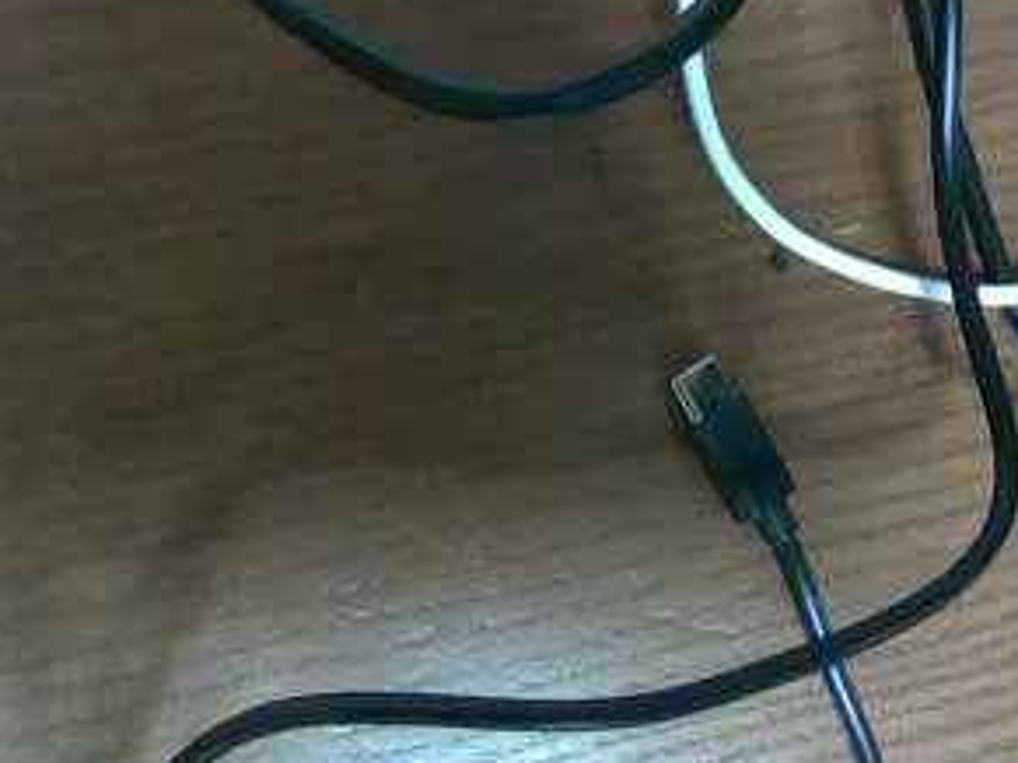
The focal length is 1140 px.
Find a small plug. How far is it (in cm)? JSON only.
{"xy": [736, 453], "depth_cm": 15.9}
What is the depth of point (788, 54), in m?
0.165
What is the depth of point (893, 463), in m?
0.171
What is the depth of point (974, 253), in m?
0.173
